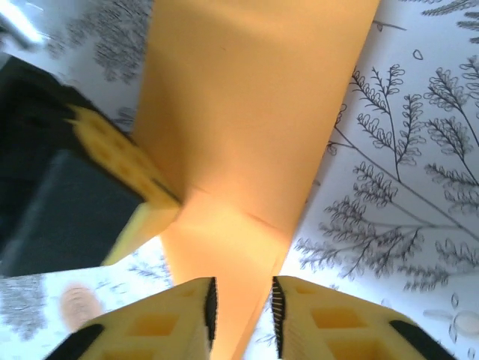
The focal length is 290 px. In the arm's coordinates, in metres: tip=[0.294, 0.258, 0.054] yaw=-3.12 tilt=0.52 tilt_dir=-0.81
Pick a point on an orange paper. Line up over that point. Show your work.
Orange paper: pixel (247, 76)
Where the gripper would land: (277, 252)
Offset right in the picture ≈ -0.012 m
Offset up in the picture ≈ 0.079 m
Picture right, in the arm's axes = (cos(yaw), sin(yaw)) = (cos(-3.12), sin(-3.12)) = (-1.000, -0.022)
Picture up, in the arm's axes = (-sin(yaw), cos(yaw)) = (0.022, -1.000)
Move = offset right · picture right + offset up · picture up = -0.012 · (-1.000, -0.022) + 0.079 · (0.022, -1.000) = (0.014, -0.079) m
New position = tip + move = (0.294, 0.258) + (0.014, -0.079) = (0.308, 0.179) m
Length of the move = √(0.014² + (-0.079)²) = 0.080 m
Lined up to begin with (within 0.02 m)? 0.080 ≥ 0.02, so no
